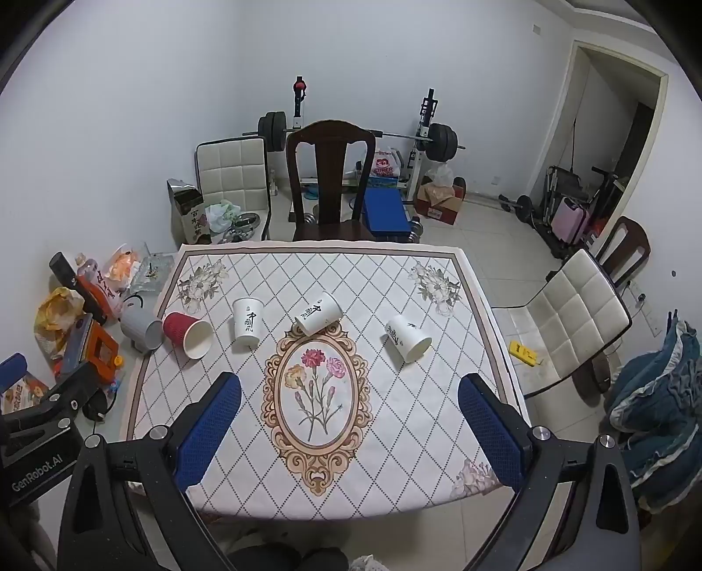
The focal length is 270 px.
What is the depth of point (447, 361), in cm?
58.0
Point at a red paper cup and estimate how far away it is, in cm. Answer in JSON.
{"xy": [191, 334], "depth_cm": 49.9}
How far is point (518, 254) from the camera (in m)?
2.094
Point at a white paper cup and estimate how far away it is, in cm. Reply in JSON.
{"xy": [408, 337], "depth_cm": 54.1}
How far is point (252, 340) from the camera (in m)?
0.545
